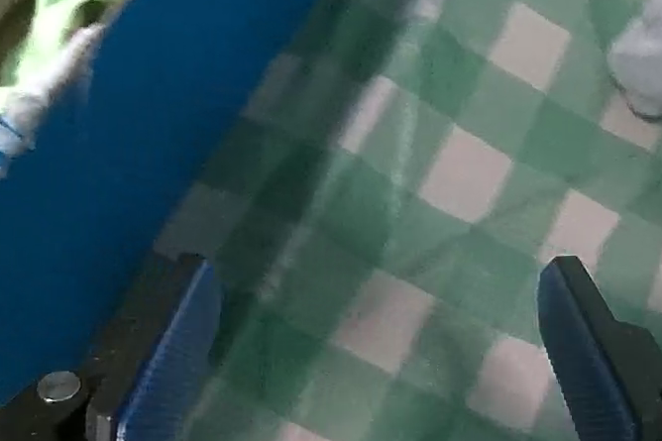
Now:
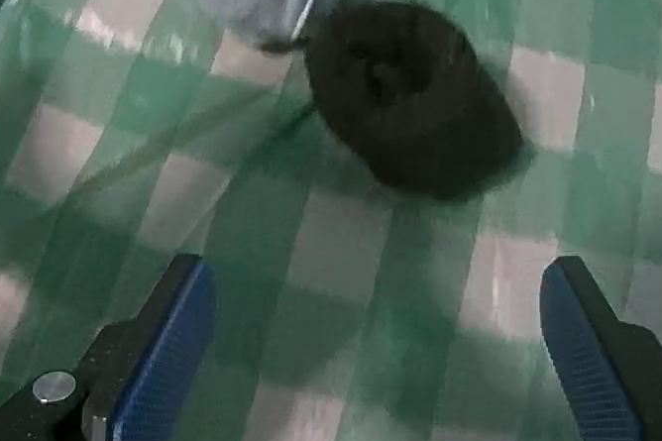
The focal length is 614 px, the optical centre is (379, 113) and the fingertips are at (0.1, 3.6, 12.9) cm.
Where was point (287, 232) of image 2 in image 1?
[652, 267]
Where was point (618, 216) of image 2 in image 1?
out of view
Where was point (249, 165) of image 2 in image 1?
[629, 211]
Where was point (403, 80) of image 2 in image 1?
out of view
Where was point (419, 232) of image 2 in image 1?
out of view
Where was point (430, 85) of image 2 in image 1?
out of view
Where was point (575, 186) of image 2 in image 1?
out of view
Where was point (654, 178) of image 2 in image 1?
out of view
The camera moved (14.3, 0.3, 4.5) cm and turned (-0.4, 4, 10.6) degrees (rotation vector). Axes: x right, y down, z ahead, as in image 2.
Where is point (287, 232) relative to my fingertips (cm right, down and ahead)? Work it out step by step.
In image 1: (652, 267)
Lens distortion: too large to triangulate
Depth by eye ≈ 20.4 cm
Right of the camera = (x − centre x) × depth ÷ focal length = (287 − 379) × 20.4 ÷ 614 = -3.1 cm
Down from the camera = (y − centre y) × depth ÷ focal length = (232 − 113) × 20.4 ÷ 614 = 4.0 cm
From the fingertips = (right, down, depth) − fingertips = (-3.1, 4.0, 20.4) − (0.1, 3.6, 12.9) = (-3.2, 0.4, 7.5) cm
Would closing now pinch that exact spot? no
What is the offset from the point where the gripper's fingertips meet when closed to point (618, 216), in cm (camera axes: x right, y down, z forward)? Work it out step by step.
In image 1: out of view, so can't triangulate
Depth by eye ≈ 20.6 cm
Right of the camera ≈ 8.6 cm
Down from the camera ≈ 3.7 cm
From the fingertips = (right, down, depth) − fingertips = (8.6, 3.7, 20.6) − (0.1, 3.6, 12.9) = (8.5, 0.1, 7.7) cm
Would closing now pinch that exact spot? no
